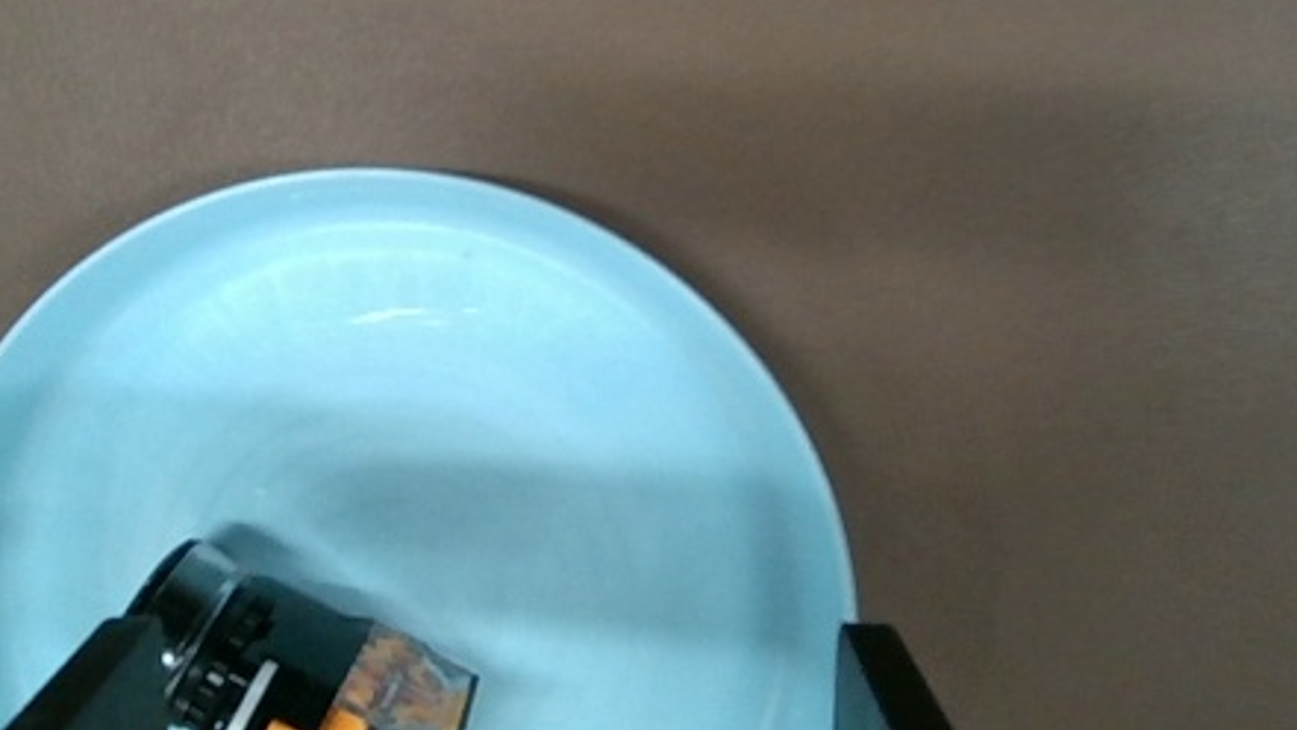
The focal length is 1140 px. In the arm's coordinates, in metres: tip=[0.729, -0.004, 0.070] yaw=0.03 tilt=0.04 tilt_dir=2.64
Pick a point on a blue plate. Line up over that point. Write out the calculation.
Blue plate: at (460, 416)
Where the gripper would land: (532, 534)
Offset right in the image ~ -0.014 m
Offset up in the image ~ 0.025 m
Image right, in the arm's axes = (cos(yaw), sin(yaw)) = (cos(0.03), sin(0.03)) = (1.000, 0.030)
Image up, in the arm's axes = (-sin(yaw), cos(yaw)) = (-0.030, 1.000)
Move = offset right * image right + offset up * image up = -0.014 * (1.000, 0.030) + 0.025 * (-0.030, 1.000) = (-0.015, 0.025) m
New position = tip + move = (0.729, -0.004) + (-0.015, 0.025) = (0.714, 0.021) m
Length of the move = sqrt((-0.015)**2 + 0.025**2) = 0.029 m
Already lined up (within 0.02 m)? 0.029 >= 0.02, so no
